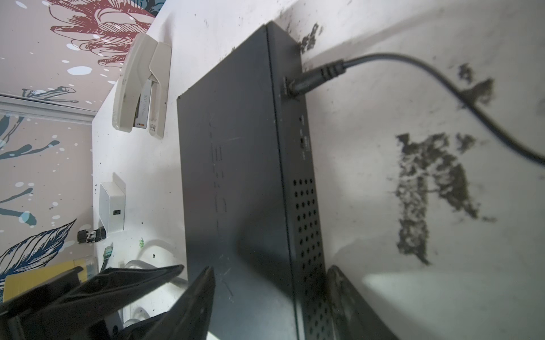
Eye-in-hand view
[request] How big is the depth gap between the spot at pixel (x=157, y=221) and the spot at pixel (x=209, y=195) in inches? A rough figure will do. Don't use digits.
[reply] five inches
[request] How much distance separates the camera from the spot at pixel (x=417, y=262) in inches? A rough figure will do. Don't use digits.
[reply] three inches
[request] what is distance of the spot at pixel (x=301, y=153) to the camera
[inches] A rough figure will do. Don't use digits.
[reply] four inches
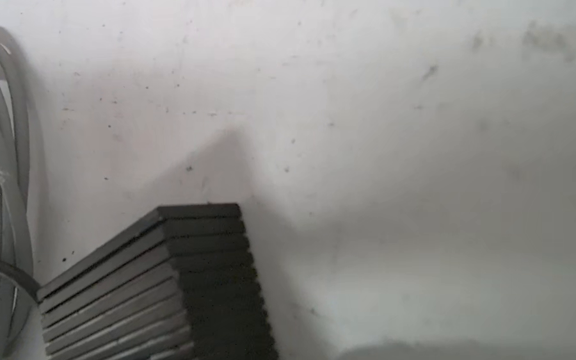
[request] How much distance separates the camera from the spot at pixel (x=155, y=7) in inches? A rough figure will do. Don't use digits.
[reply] six inches
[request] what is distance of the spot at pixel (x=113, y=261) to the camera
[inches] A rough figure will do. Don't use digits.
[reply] four inches
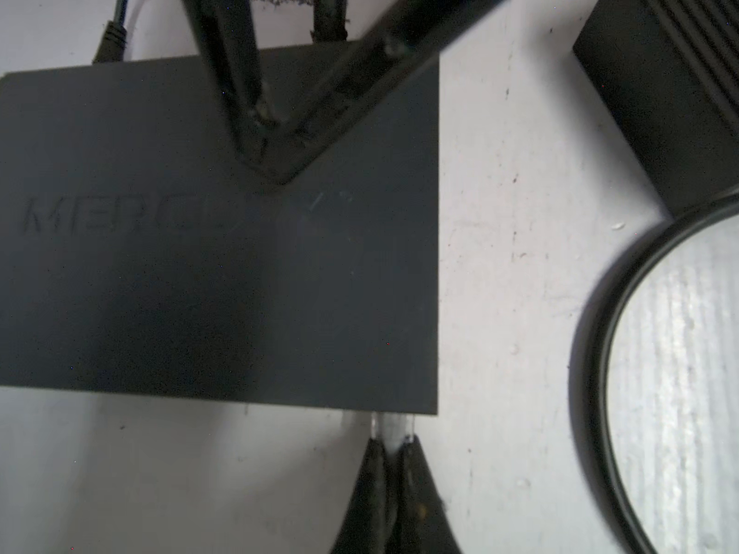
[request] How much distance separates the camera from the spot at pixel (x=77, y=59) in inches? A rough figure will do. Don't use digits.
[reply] six inches
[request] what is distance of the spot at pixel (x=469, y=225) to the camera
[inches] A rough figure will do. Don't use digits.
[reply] four inches
